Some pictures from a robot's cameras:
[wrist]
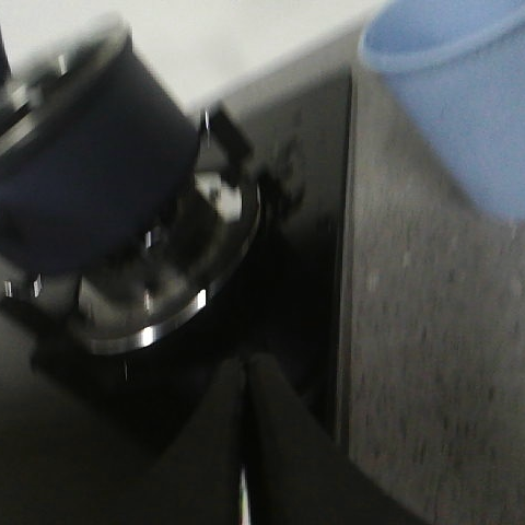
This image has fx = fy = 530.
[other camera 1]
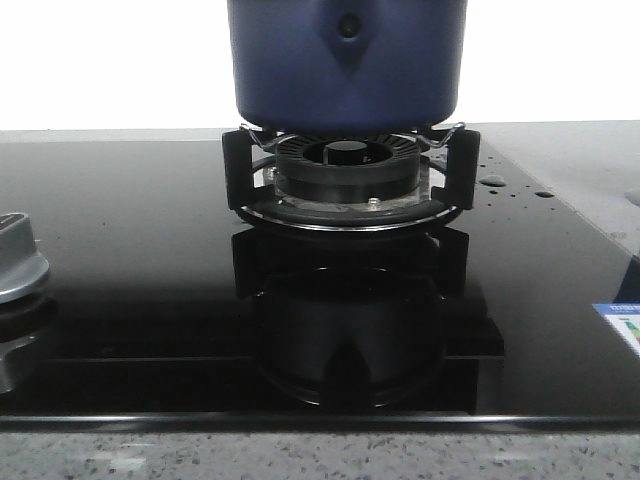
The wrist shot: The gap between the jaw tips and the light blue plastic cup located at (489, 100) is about 149 millimeters.
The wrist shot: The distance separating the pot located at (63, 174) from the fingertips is 197 millimeters.
